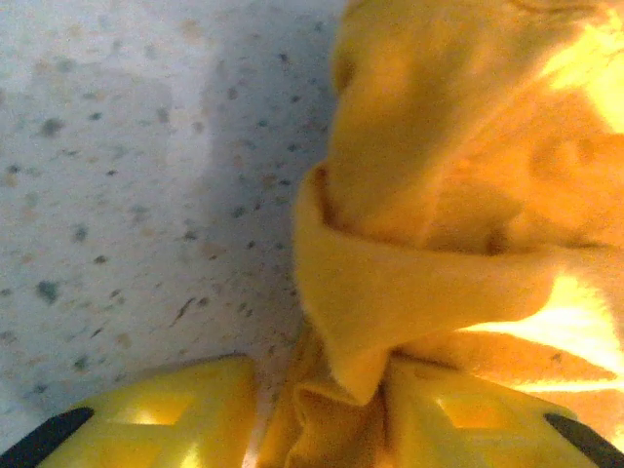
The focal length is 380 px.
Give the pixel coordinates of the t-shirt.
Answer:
(429, 195)

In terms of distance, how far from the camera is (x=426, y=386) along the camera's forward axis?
0.072m

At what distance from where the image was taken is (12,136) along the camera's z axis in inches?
2.31

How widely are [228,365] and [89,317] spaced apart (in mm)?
29

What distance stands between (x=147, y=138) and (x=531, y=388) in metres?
0.095

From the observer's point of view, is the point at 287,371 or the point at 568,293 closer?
the point at 568,293

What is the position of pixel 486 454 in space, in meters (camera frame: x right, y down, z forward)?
(0.026, 0.033, 0.056)

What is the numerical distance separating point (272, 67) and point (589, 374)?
95 millimetres

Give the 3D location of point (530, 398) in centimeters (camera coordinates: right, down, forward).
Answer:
(4.0, 3.0, 6.8)

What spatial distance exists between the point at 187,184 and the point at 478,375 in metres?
0.072

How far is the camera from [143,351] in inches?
2.98

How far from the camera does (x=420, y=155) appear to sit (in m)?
0.065

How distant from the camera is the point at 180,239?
0.245 feet

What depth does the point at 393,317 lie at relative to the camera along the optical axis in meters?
0.066

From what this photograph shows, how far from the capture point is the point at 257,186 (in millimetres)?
80

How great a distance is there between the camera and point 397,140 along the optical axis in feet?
0.219

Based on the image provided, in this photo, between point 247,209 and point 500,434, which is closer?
point 500,434
